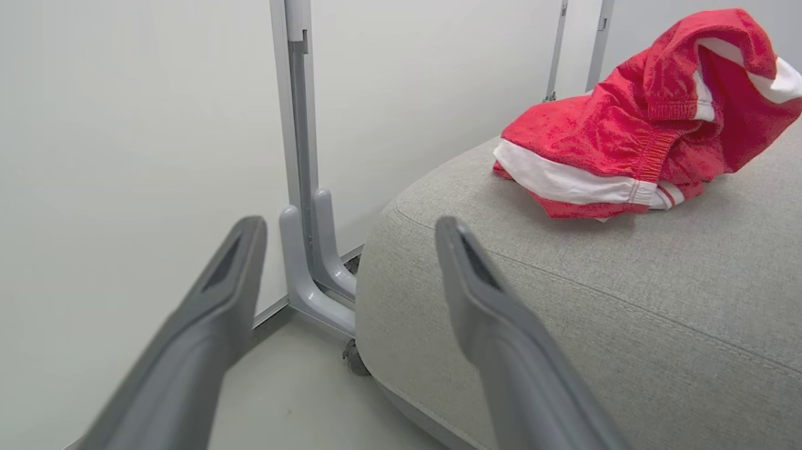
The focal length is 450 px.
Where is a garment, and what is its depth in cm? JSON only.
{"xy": [614, 151], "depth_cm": 36.7}
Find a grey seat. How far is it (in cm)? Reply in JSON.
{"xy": [743, 308], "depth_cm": 30.2}
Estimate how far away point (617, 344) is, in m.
0.329
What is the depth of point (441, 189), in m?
0.497
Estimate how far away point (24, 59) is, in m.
0.388
